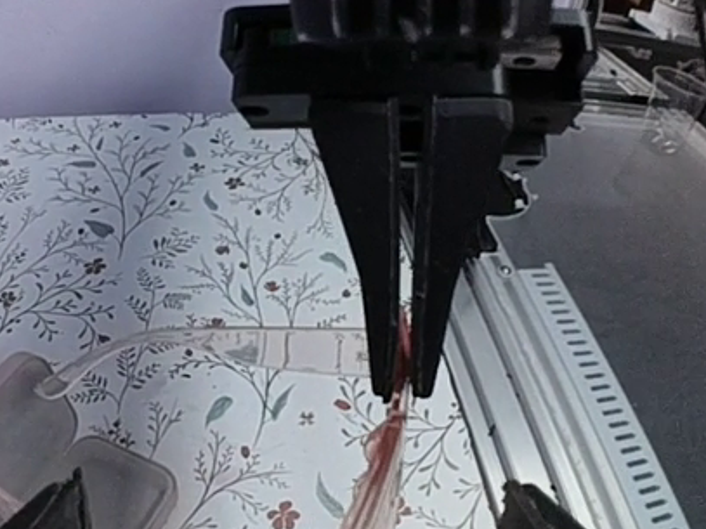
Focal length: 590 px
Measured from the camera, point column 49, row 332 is 0.379 meters away.
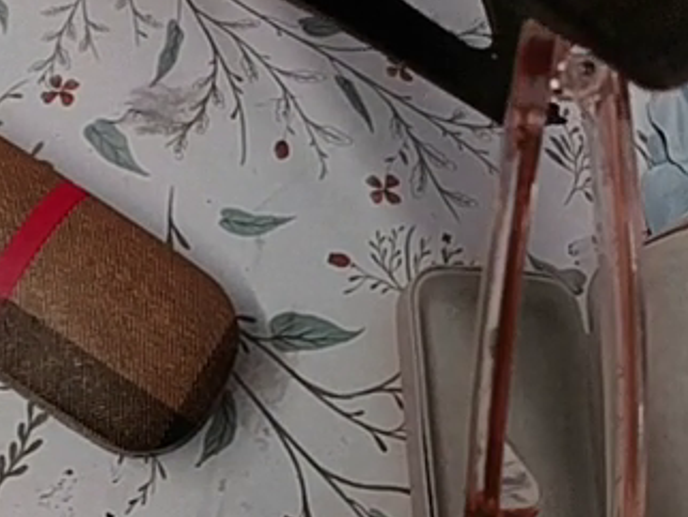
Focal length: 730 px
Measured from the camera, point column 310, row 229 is 0.265 meters away.
